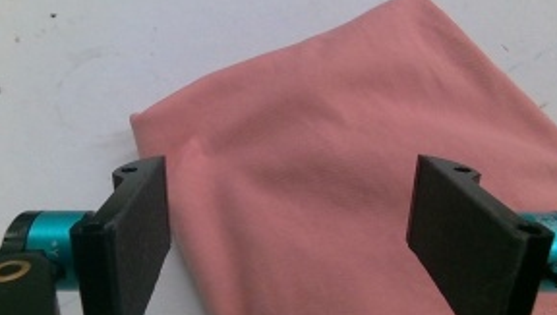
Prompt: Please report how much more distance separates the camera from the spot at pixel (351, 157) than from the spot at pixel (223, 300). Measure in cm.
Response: Close to 2.9 cm.

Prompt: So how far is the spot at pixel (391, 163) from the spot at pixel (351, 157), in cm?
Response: My estimate is 1.8 cm.

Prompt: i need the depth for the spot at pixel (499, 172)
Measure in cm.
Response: Depth: 19.5 cm.

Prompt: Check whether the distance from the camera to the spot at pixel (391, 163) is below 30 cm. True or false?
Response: true

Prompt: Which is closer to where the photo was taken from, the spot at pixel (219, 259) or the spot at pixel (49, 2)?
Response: The nearer one is the spot at pixel (219, 259).

